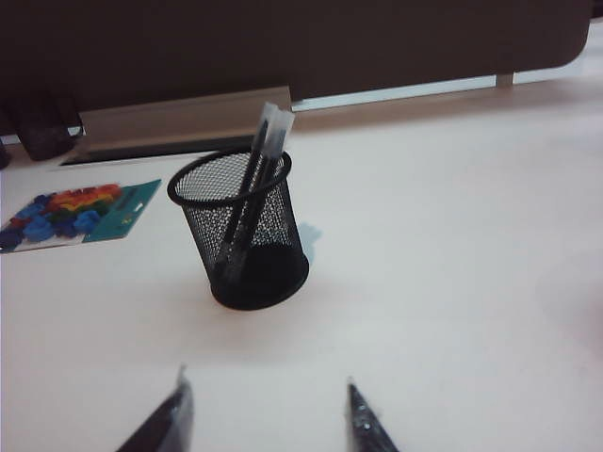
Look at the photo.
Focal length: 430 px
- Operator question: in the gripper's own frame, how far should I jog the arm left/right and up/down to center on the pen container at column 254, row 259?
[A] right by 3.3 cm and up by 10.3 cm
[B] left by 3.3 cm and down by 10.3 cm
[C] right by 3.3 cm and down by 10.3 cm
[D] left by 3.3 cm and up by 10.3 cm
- [B]
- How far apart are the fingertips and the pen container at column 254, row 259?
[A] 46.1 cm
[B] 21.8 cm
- [B]
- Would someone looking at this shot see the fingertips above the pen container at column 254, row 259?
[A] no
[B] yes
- [A]
